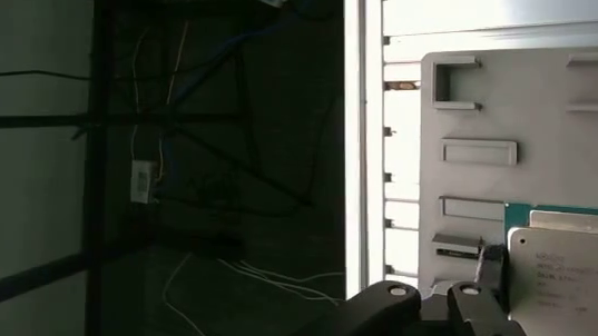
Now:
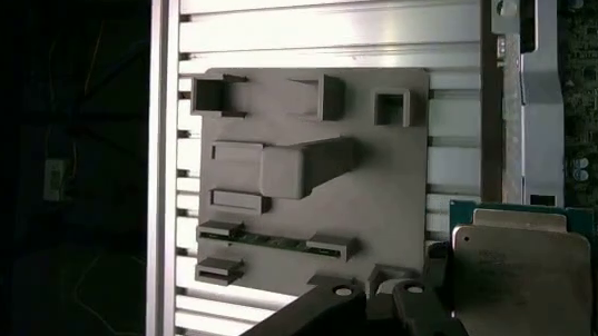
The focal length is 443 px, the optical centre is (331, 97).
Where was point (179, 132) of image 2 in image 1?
[385, 130]
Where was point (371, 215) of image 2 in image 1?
out of view
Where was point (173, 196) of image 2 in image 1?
[379, 204]
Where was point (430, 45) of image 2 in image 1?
out of view
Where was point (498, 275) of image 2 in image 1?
moved
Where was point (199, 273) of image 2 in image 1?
hidden
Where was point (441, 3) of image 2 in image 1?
out of view
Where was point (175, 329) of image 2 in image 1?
out of view
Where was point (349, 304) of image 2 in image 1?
on the gripper
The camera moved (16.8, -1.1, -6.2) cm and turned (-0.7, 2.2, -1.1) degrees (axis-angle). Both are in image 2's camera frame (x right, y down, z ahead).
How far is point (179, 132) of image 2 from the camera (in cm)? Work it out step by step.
Same point in image 1: (385, 130)
Lens distortion: small
With the camera's turn undone = (385, 130) rotated by (0.7, -2.2, 1.1) degrees = (367, 125)
Disparity in x = 367 − 179 = 188 px
Pixels from centre = 367 − 331 = 36 px
Depth = (focal length × move right − pixels from centre × move ahead) ÷ disparity = (443 × 16.8 − 36 × (-6.2)) ÷ 188 = (7442.4 − (-223.2)) ÷ 188 = 7665.6 ÷ 188 = 40.8 cm
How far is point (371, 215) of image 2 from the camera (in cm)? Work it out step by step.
Same point in image 1: out of view, so can't triangulate
Estimated depth ≈ 33.7 cm
